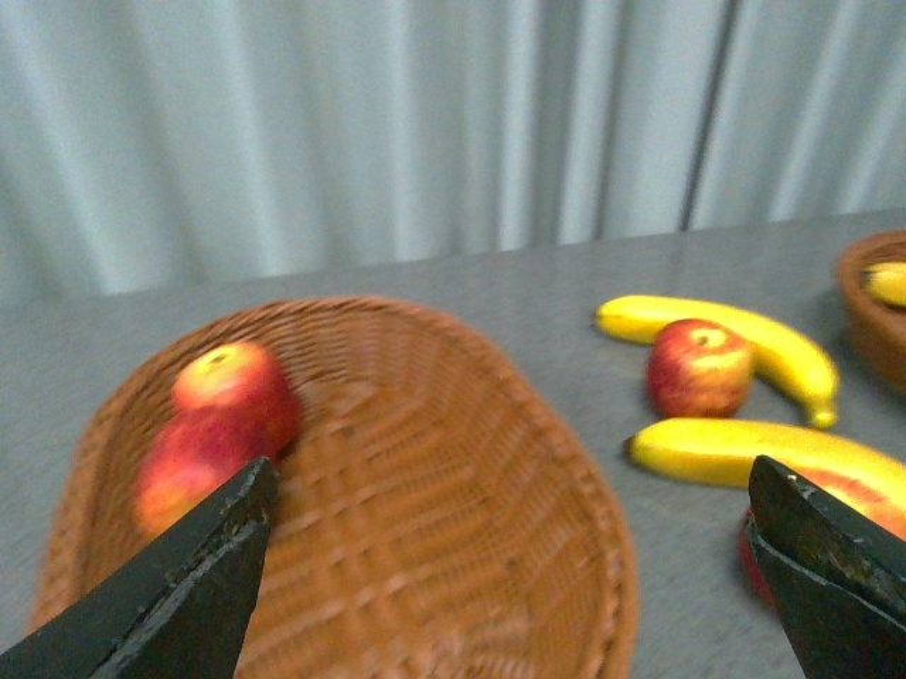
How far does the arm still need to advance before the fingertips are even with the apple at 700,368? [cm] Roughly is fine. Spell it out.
Twenty-three centimetres
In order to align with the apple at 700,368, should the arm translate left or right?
Right
